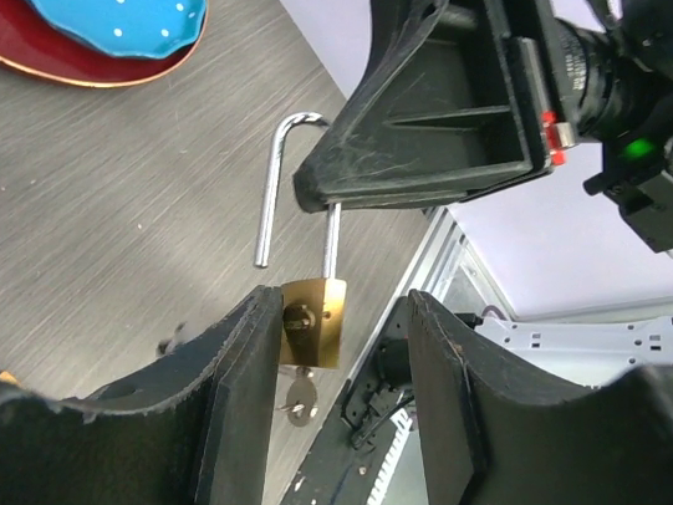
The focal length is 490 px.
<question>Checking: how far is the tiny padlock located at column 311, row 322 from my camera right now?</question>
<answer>14.4 centimeters</answer>
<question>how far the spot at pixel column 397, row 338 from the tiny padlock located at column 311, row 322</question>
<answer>50.7 centimeters</answer>
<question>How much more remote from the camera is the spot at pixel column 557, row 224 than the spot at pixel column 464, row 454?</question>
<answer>68.0 centimeters</answer>
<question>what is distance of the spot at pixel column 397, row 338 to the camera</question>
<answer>63.5 centimeters</answer>
